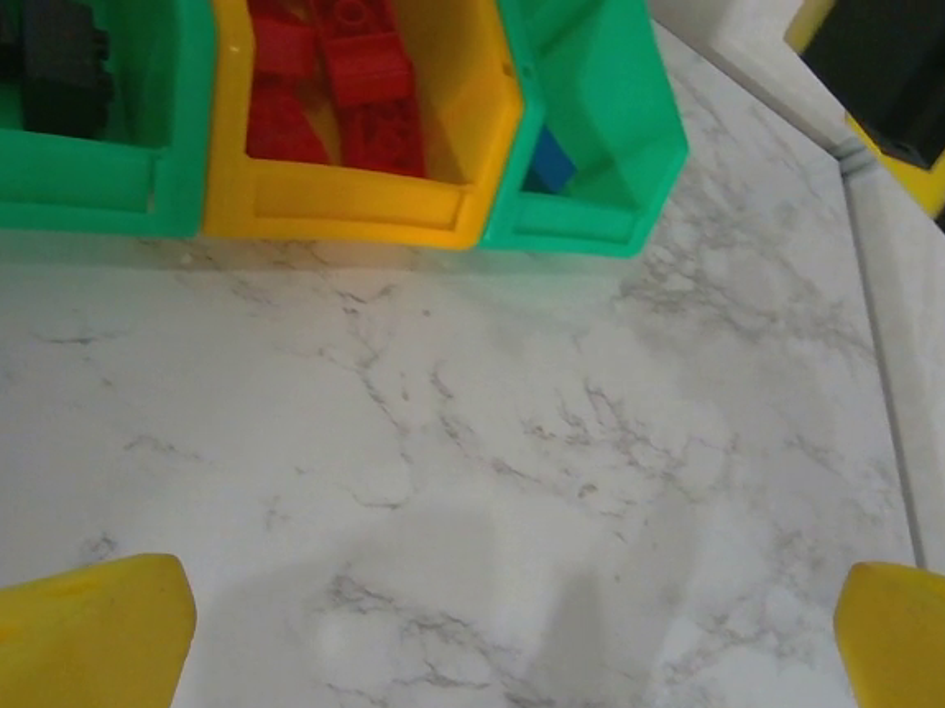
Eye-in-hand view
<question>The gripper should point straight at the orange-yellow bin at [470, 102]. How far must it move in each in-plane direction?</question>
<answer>left 21 mm, up 45 mm</answer>
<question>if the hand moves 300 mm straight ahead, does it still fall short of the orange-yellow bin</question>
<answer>no</answer>
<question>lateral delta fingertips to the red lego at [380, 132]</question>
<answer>left 62 mm</answer>
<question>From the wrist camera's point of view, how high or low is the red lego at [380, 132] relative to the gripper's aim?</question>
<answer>up 32 mm</answer>
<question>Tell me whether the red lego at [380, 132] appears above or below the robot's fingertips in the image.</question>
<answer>above</answer>
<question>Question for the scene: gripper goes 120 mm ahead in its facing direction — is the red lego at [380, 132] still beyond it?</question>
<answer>yes</answer>
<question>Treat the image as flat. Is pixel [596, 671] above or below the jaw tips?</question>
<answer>below</answer>
